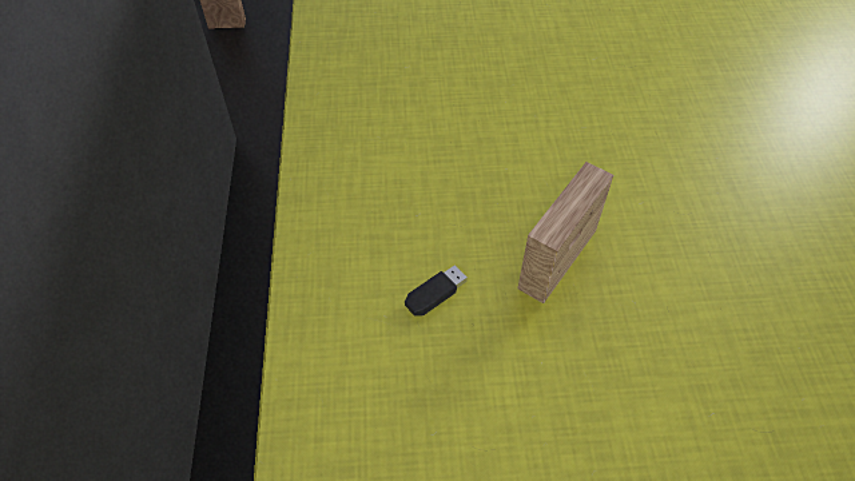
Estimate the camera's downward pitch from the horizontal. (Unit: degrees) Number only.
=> 53
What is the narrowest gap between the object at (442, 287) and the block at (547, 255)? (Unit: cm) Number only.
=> 3.9
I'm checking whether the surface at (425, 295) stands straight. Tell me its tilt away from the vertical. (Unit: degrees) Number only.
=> 89
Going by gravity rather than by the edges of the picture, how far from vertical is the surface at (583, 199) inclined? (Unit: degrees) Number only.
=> 89
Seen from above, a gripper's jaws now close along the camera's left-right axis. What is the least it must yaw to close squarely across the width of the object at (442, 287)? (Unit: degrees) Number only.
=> 51
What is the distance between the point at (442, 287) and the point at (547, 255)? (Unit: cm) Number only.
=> 8.5
